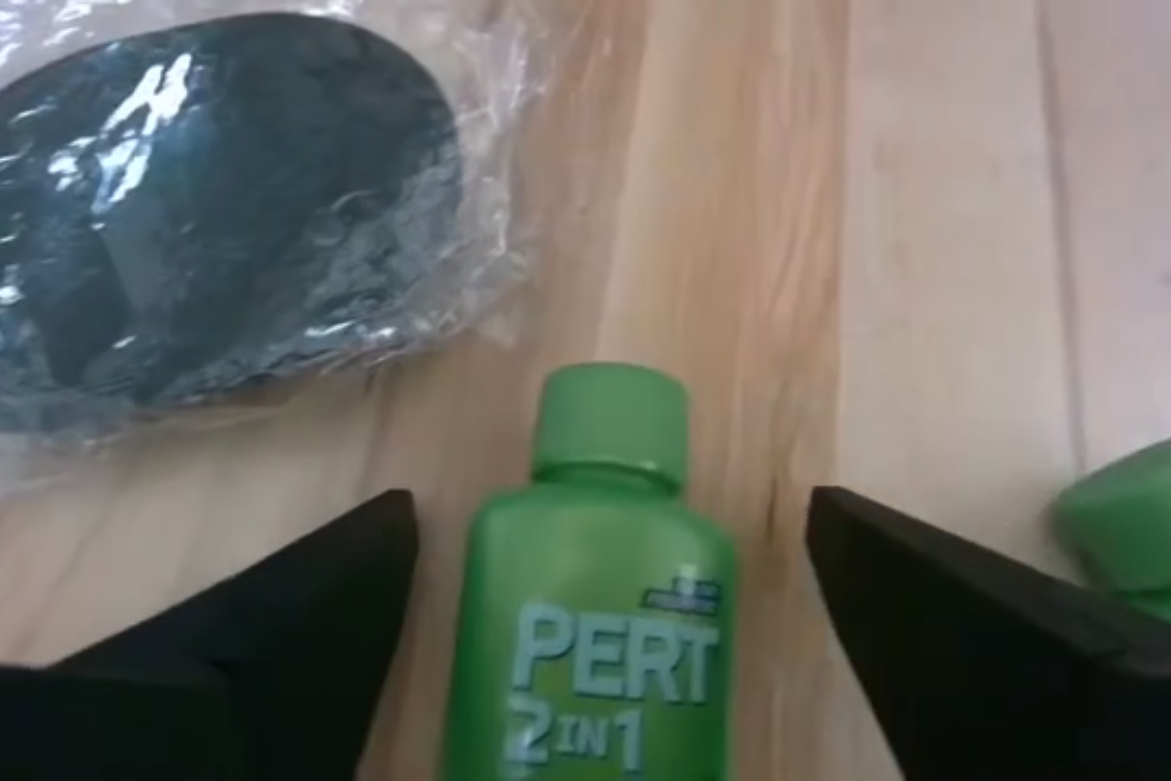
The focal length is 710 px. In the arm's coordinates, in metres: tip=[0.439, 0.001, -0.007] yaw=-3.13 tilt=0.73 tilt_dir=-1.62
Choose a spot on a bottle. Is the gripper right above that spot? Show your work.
Bottle: pixel (597, 604)
Spot straight below the gripper: (620, 519)
Error right in the image ≈ -0.007 m
Error up in the image ≈ -0.015 m
Image right, in the arm's axes = (cos(yaw), sin(yaw)) = (cos(-3.13), sin(-3.13)) = (-1.000, -0.012)
Image up, in the arm's axes = (-sin(yaw), cos(yaw)) = (0.012, -1.000)
Move = error right × image right + error up × image up = -0.007 × (-1.000, -0.012) + (-0.015) × (0.012, -1.000) = (0.007, 0.015) m
Goal = tip + move = (0.439, 0.001) + (0.007, 0.015) = (0.446, 0.016) m
Length of the move = √(0.007² + 0.015²) = 0.017 m
Lined up (within 0.02 m)? 0.017 < 0.02, so yes
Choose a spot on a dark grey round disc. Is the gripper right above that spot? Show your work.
Dark grey round disc: pixel (152, 237)
Spot straight below the gripper: (620, 519)
Error right in the image ≈ -0.075 m
Error up in the image ≈ 0.041 m
Image right, in the arm's axes = (cos(yaw), sin(yaw)) = (cos(-3.13), sin(-3.13)) = (-1.000, -0.012)
Image up, in the arm's axes = (-sin(yaw), cos(yaw)) = (0.012, -1.000)
Move = error right × image right + error up × image up = -0.075 × (-1.000, -0.012) + 0.041 × (0.012, -1.000) = (0.075, -0.040) m
Goal = tip + move = (0.439, 0.001) + (0.075, -0.040) = (0.514, -0.039) m
Length of the move = √(0.075² + (-0.040)²) = 0.085 m
Lined up (within 0.02 m)? 0.085 ≥ 0.02, so no
